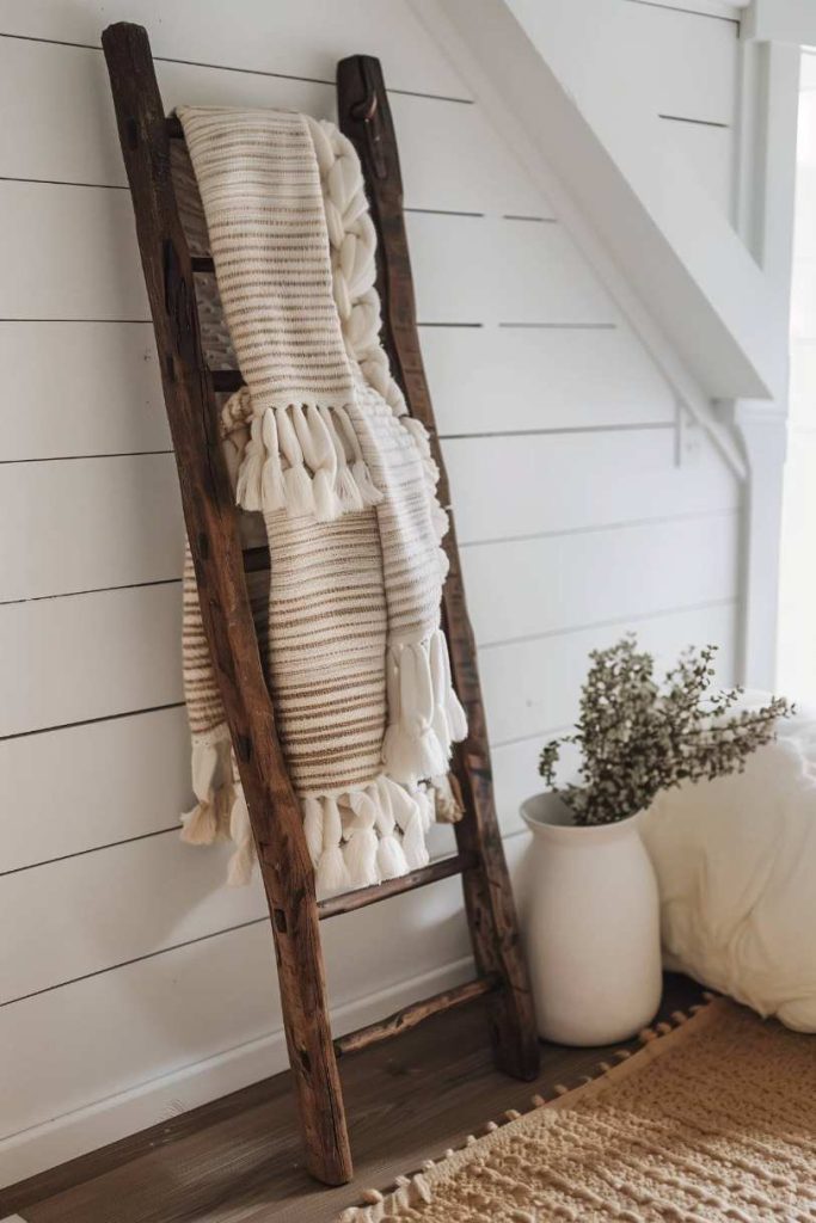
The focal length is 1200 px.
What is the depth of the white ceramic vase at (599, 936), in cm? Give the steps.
Opposite edges: (552, 793), (566, 1046)
Actual size: about 36.2 cm
Size in pixels = sqrt((566 - 552)^2 + (1046 - 793)^2) = 253 px
Depth = focal length * actual size / size in pixels = 1200 * 36.2 / 253 = 171.7 cm
